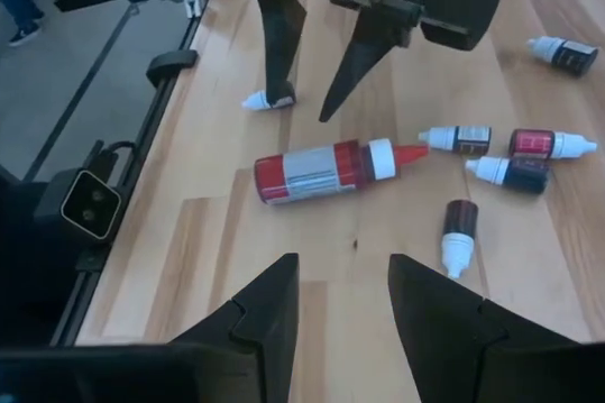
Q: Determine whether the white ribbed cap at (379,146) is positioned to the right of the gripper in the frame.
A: Yes.
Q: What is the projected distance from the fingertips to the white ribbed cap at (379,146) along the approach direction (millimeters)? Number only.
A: 152
